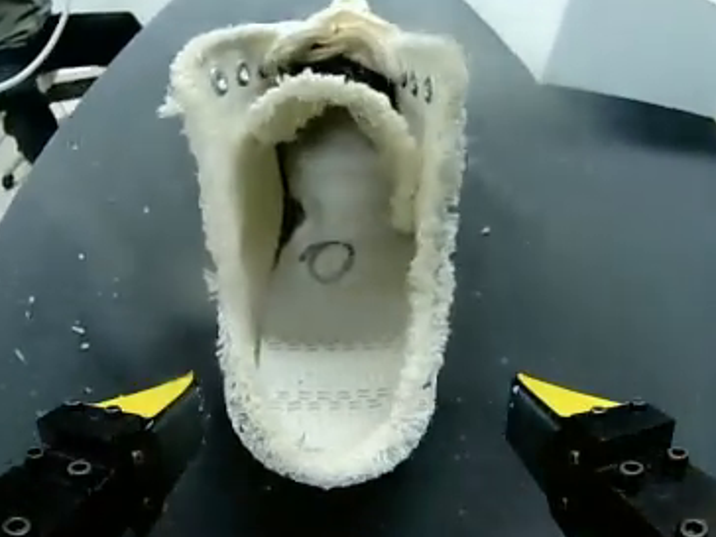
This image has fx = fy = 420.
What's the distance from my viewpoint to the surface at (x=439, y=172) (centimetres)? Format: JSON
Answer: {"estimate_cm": 11.9}
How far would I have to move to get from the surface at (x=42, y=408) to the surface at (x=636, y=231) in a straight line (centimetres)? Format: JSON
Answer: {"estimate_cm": 34.0}
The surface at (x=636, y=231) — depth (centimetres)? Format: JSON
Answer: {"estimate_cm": 22.3}
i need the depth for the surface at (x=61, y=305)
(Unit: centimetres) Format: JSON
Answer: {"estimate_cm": 16.7}
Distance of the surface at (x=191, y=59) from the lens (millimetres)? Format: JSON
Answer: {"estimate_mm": 115}
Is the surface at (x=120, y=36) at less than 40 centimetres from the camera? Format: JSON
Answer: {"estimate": false}
